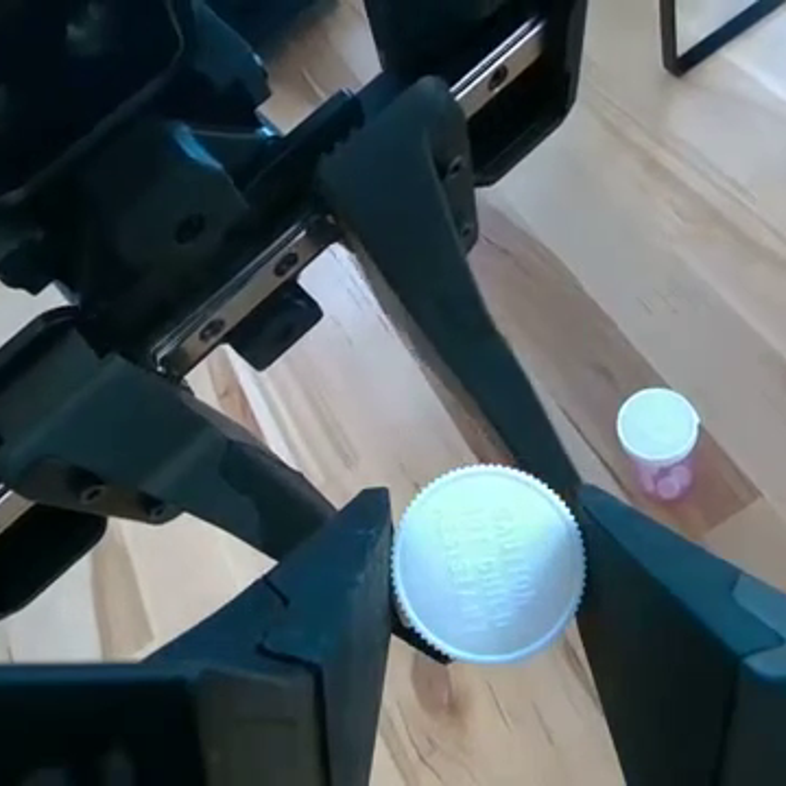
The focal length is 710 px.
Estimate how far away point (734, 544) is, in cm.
27.6
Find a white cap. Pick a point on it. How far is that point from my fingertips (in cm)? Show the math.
Where the fingertips would meet: pixel (490, 514), depth ~ 10.9 cm
White cap: pixel (487, 542), depth ~ 9.7 cm
Forward = object depth - fingertip depth = 9.7 - 10.9 = -1.2 cm
Right of the fingertips ~ -0.1 cm
Down from the fingertips ~ 0.2 cm
Total distance = sqrt(forward**2 + right**2 + down**2) = sqrt((-1.2)**2 + (-0.1)**2 + 0.2**2) = 1.2 cm
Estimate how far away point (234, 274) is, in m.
0.145
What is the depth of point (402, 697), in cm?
29.5
